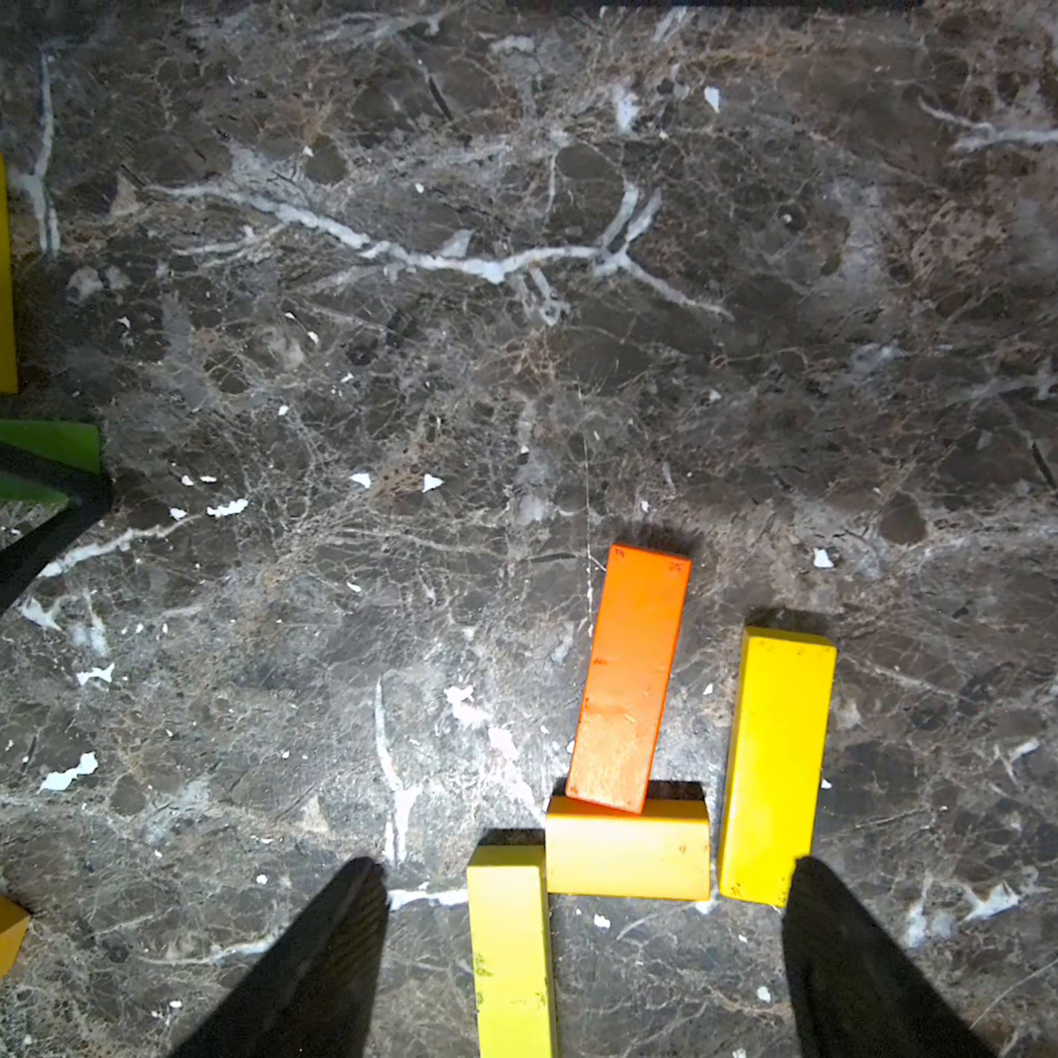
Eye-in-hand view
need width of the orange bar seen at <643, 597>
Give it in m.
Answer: around 0.028 m
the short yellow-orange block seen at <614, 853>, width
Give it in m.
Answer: around 0.029 m
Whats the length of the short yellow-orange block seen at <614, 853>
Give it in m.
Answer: around 0.059 m
